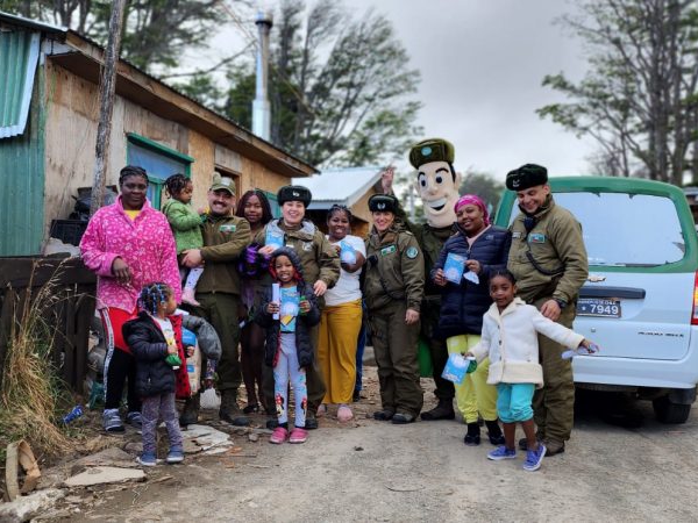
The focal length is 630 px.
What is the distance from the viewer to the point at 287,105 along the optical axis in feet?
101

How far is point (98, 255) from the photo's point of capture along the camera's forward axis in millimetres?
4276

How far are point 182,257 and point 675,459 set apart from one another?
385cm

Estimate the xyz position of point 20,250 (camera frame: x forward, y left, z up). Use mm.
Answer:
(6527, 3479, 117)

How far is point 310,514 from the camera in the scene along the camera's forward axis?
3249 mm

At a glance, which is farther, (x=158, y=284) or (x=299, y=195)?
(x=299, y=195)

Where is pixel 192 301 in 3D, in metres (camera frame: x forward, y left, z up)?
(4.88, 1.23, -0.31)

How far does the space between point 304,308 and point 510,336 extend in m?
1.50

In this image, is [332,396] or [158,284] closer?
[158,284]

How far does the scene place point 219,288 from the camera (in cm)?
494

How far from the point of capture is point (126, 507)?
3.25 m

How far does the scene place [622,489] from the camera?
3710 millimetres

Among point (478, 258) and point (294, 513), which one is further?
point (478, 258)

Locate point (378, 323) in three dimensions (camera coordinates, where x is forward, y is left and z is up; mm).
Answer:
(5422, -254, -537)

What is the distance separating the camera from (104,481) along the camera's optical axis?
3.51 m

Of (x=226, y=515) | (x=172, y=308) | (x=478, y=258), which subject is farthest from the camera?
(x=478, y=258)

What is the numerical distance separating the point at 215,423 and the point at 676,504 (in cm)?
322

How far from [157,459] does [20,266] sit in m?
1.59

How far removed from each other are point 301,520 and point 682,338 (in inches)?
129

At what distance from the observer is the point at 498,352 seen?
4216 millimetres

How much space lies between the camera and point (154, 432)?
3.90m

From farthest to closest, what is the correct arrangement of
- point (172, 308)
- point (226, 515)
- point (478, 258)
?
point (478, 258) → point (172, 308) → point (226, 515)

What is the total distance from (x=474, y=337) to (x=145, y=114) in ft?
18.7
